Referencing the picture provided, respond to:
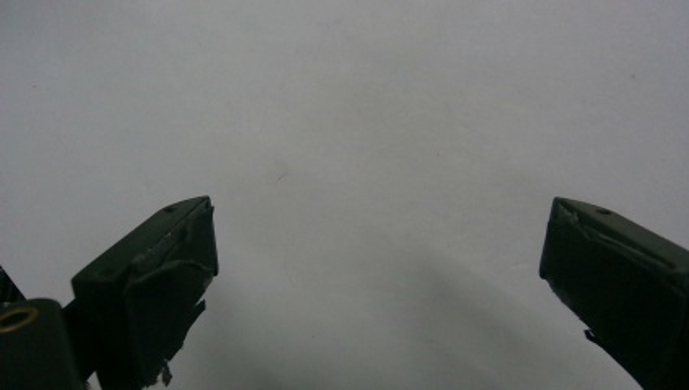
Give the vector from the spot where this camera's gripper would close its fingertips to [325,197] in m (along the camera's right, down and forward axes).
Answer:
(-0.017, -0.005, 0.040)

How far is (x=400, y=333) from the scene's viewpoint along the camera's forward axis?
5.11 inches

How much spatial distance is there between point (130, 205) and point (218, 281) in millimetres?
58

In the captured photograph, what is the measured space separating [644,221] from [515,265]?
5.3cm

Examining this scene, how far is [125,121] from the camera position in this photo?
177 millimetres

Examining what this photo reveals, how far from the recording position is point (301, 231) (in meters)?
0.148

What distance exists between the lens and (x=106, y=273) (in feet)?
0.197

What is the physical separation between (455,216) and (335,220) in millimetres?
49

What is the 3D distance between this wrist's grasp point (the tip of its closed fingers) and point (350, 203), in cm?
3.8

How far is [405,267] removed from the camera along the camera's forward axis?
13.8 cm

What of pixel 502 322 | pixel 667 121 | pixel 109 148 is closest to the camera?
pixel 502 322

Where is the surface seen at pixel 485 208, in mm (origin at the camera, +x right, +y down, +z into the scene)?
(58, 6, 144)

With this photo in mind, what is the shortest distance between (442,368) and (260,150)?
117 mm

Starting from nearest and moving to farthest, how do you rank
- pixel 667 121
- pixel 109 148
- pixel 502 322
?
1. pixel 502 322
2. pixel 667 121
3. pixel 109 148

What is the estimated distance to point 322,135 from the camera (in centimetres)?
16.3

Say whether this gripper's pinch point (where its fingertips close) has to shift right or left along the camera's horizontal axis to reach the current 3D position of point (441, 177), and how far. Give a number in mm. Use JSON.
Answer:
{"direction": "right", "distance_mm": 33}

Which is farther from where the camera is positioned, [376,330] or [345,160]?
[345,160]

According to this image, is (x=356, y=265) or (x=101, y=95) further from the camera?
(x=101, y=95)

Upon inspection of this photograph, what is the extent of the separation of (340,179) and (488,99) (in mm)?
78

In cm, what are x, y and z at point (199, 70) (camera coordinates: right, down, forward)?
(-7.6, -6.5, 18.5)

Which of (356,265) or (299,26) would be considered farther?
(299,26)

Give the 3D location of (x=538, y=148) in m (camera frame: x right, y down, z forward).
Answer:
(0.084, -0.020, 0.151)

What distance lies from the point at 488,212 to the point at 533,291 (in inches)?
1.33

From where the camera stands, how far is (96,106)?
0.600ft

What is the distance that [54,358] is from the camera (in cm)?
4.9

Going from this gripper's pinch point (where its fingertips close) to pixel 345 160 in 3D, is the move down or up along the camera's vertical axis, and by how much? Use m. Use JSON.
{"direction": "up", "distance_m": 0.022}

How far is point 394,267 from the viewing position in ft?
0.456
